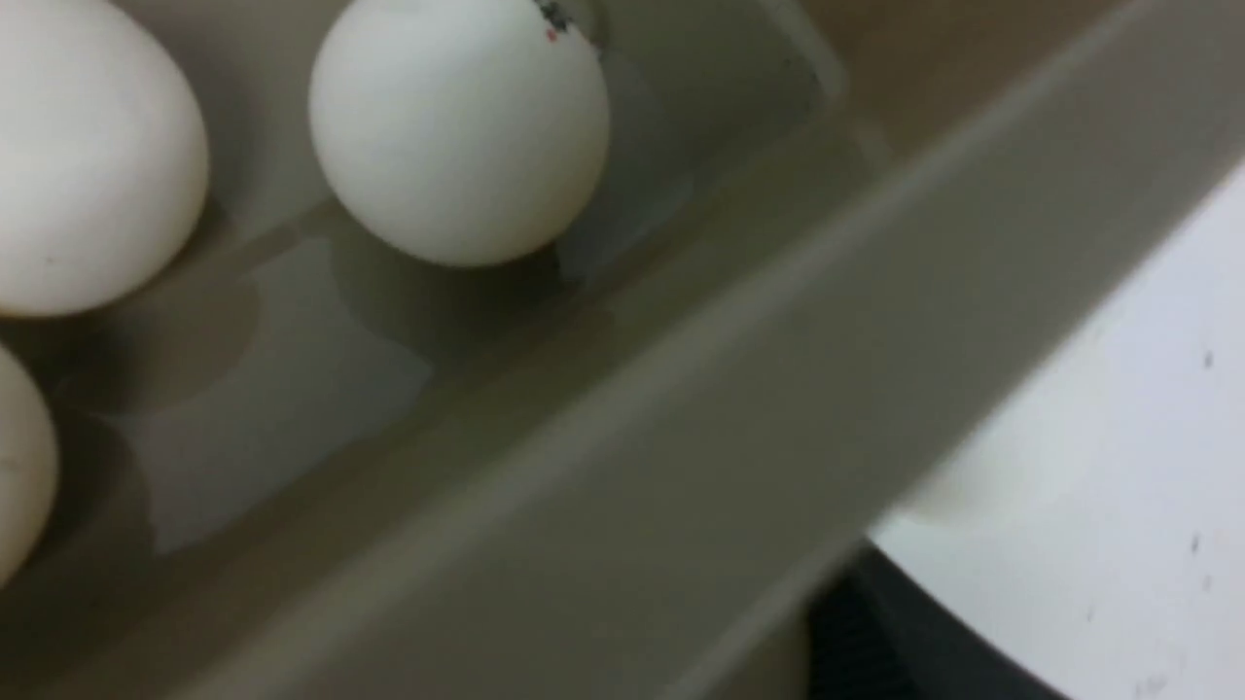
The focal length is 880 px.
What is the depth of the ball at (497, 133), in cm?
11.3
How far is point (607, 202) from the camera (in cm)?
15.3
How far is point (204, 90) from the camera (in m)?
0.14
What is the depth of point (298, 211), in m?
0.14
